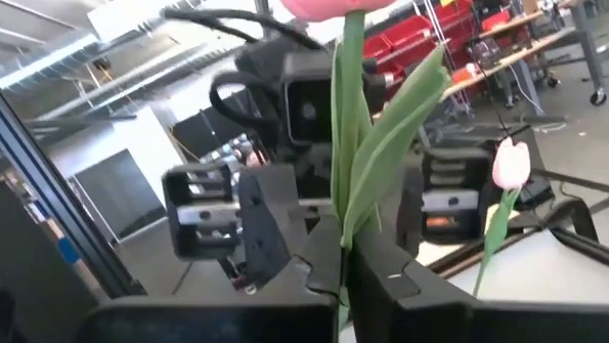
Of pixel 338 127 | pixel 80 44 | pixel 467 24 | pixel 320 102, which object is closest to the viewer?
pixel 338 127

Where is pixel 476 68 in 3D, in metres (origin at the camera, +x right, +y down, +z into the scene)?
(1.576, -0.948, 2.968)

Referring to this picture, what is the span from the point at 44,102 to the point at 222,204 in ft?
16.14

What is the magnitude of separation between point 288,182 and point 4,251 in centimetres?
272.9

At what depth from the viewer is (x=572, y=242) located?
1.801 ft

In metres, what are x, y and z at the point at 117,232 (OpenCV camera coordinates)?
(-2.550, 0.835, 4.554)

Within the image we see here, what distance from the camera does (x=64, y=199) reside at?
528 millimetres

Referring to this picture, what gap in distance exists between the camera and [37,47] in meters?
3.52

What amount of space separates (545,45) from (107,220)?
17.537 feet

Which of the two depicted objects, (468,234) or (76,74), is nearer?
(468,234)

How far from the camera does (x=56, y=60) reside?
11.447ft

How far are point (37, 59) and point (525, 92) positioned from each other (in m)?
5.07

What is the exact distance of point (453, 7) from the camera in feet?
12.77

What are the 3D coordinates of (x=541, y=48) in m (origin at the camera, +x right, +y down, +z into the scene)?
(2.138, -1.106, 2.887)

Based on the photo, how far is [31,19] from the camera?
11.041 ft

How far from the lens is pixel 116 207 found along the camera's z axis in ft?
14.72

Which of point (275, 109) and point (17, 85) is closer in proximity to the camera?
point (275, 109)

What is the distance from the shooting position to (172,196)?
187mm

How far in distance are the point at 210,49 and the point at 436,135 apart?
2956 millimetres

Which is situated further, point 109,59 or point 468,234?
point 109,59

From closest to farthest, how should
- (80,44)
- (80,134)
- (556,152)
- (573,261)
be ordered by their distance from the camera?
(573,261) → (556,152) → (80,44) → (80,134)

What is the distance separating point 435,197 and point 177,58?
455.8 cm

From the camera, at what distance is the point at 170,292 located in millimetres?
3452
